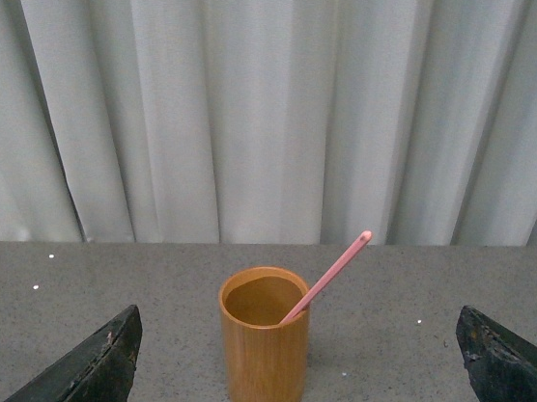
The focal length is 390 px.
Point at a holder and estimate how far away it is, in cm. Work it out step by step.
Pixel: (265, 351)
Edge pixels: (223, 343), (306, 343)
Apparent size = 306 - 223 = 83 px
Real size ≈ 7.5 cm
Depth = focal length · real size / apparent size = 390 · 7.5 / 83 = 35.2 cm
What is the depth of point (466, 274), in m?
0.576
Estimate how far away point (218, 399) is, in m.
0.395
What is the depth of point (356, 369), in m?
0.426
